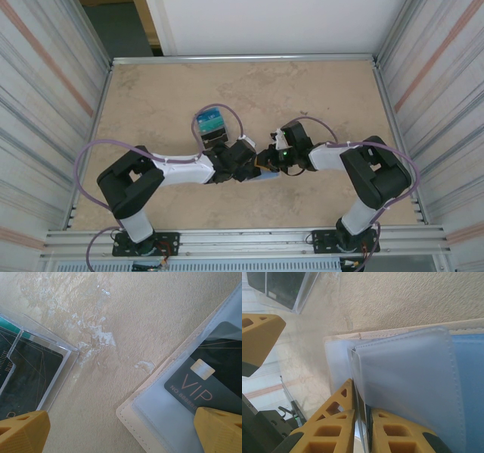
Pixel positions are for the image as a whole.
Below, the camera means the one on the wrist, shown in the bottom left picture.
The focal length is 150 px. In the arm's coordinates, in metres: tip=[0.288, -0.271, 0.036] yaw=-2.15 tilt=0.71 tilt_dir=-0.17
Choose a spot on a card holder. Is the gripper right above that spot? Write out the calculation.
Card holder: pixel (158, 420)
Spot straight below the gripper: (129, 410)
Error right in the image ~ 0.022 m
Error up in the image ~ -0.006 m
Image right, in the arm's axes = (cos(yaw), sin(yaw)) = (cos(-2.15), sin(-2.15)) = (-0.547, -0.837)
Image up, in the arm's axes = (-sin(yaw), cos(yaw)) = (0.837, -0.547)
Move = error right * image right + error up * image up = 0.022 * (-0.547, -0.837) + (-0.006) * (0.837, -0.547) = (-0.017, -0.015) m
New position = tip + move = (0.288, -0.271) + (-0.017, -0.015) = (0.271, -0.286) m
Length of the move = sqrt((-0.017)**2 + (-0.015)**2) = 0.023 m
Lined up (within 0.02 m)? 0.023 >= 0.02, so no
